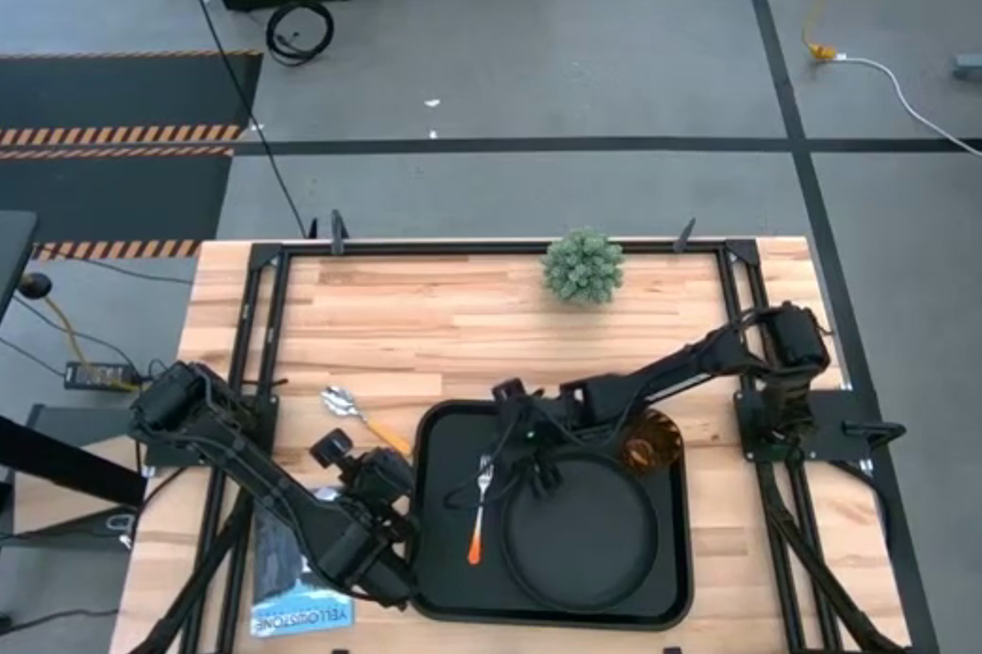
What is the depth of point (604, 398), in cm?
79.9
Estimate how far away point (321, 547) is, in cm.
62.5
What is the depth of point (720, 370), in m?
0.691
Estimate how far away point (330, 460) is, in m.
0.786
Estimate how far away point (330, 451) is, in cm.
78.1
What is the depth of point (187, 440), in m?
0.609
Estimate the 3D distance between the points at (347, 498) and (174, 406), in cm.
22.6
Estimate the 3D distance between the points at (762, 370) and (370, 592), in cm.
52.3
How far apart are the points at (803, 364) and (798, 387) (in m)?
0.133
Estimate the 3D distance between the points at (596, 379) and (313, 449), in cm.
38.6
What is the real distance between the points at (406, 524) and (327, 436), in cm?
15.9
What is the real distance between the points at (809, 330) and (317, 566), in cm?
59.9
